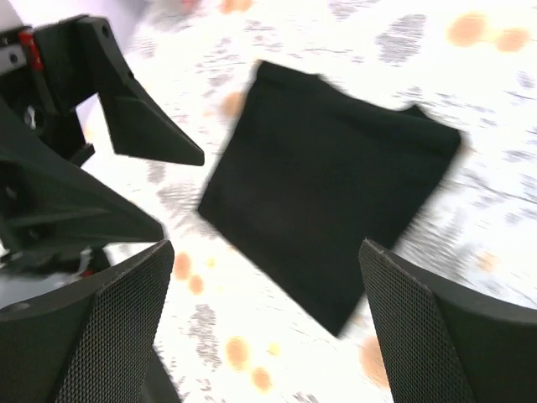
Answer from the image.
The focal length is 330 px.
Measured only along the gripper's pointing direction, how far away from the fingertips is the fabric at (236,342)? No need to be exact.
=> 0.04 m
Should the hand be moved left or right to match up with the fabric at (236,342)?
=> left
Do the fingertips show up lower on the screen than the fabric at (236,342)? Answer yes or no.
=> no
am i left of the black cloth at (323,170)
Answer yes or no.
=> yes
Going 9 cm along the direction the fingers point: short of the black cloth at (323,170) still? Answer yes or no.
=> yes
